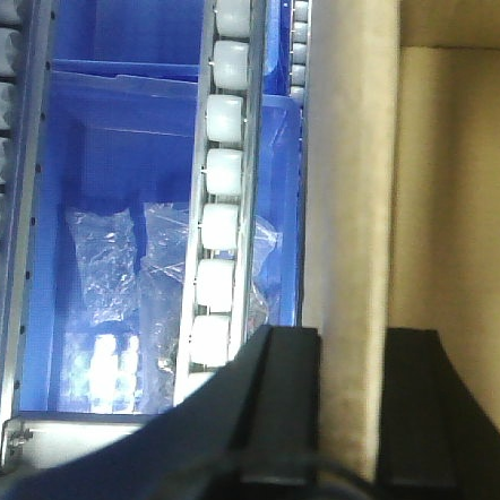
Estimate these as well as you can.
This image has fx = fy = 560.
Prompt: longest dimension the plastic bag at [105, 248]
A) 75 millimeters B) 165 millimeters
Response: B)

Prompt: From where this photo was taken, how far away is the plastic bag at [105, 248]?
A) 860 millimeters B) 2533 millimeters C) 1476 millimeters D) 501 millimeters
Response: A)

